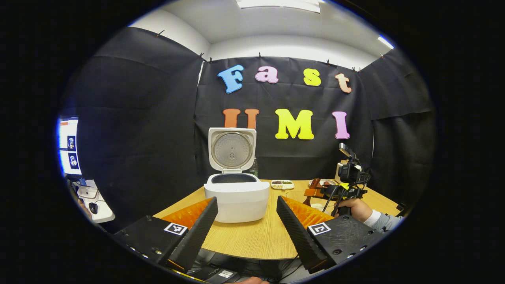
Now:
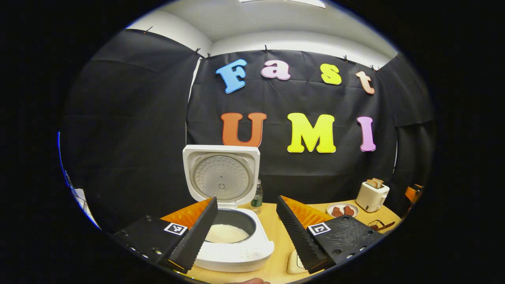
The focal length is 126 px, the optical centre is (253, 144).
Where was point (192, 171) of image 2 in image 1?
[213, 145]
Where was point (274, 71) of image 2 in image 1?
[266, 75]
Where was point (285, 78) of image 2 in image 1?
[274, 81]
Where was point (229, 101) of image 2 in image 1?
[229, 100]
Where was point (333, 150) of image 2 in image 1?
[311, 137]
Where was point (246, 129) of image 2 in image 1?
[243, 121]
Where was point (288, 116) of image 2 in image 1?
[276, 111]
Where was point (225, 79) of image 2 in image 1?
[226, 81]
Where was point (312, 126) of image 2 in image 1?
[294, 119]
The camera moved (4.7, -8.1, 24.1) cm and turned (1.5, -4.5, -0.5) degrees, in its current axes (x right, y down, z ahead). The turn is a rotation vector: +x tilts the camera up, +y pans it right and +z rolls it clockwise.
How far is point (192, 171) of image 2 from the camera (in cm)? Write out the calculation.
Match in image 1: (213, 145)
Lens distortion: too large to triangulate
Depth ≈ 35.6 cm
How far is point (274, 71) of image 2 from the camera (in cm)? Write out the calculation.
Match in image 1: (266, 75)
Lens distortion: too large to triangulate
Depth ≈ 81.7 cm
